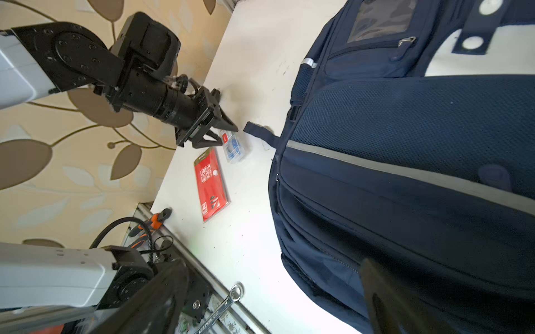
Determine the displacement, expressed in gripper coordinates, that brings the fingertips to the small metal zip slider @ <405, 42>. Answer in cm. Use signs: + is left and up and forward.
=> (-15.4, +10.6, +18.6)
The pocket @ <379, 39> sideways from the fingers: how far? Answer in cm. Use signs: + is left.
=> -14.0
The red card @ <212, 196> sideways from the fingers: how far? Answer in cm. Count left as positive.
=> +13.4
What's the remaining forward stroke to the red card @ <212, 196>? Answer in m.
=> 0.286
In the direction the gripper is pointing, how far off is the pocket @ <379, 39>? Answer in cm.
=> 21.9
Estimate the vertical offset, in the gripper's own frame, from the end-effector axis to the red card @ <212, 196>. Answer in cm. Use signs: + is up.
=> -16.9
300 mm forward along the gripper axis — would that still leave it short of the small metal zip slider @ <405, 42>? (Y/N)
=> N
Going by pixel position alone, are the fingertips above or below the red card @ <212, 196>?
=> below
